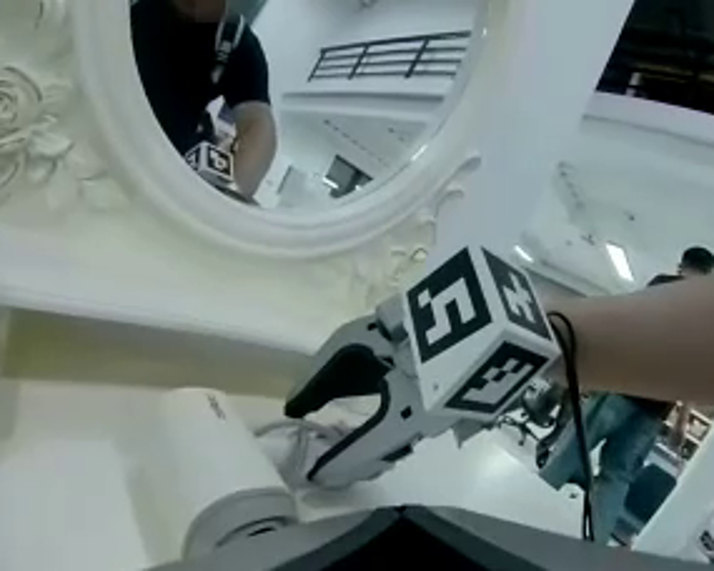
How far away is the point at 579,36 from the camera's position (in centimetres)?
66.4

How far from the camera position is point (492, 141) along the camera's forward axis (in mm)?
608

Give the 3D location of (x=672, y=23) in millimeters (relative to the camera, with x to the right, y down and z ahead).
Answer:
(3292, -2961, 2914)

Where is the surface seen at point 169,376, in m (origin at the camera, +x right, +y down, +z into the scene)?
(-0.199, 0.093, 0.374)

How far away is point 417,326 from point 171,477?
17.1 cm

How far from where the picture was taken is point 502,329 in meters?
0.176

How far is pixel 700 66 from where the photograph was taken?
218.9 cm

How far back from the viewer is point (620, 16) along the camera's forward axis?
0.759 meters

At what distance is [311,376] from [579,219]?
4.525 metres

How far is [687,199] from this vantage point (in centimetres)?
239.8

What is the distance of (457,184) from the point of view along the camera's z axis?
589 millimetres

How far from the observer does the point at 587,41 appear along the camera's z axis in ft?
2.279

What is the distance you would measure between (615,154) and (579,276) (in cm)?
229.1

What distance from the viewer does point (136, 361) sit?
36.5cm

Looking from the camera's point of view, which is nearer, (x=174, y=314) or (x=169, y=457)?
(x=169, y=457)

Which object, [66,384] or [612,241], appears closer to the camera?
[66,384]

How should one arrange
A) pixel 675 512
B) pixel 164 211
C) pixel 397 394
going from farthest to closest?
pixel 675 512 > pixel 164 211 > pixel 397 394

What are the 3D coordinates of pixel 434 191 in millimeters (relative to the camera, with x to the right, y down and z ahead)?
(116, -145, 565)

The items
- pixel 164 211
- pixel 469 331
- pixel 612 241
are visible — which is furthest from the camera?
pixel 612 241

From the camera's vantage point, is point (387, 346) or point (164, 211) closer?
point (387, 346)

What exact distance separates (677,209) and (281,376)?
365.2cm

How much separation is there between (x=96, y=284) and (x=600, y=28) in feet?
3.509

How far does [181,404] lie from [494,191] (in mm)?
633
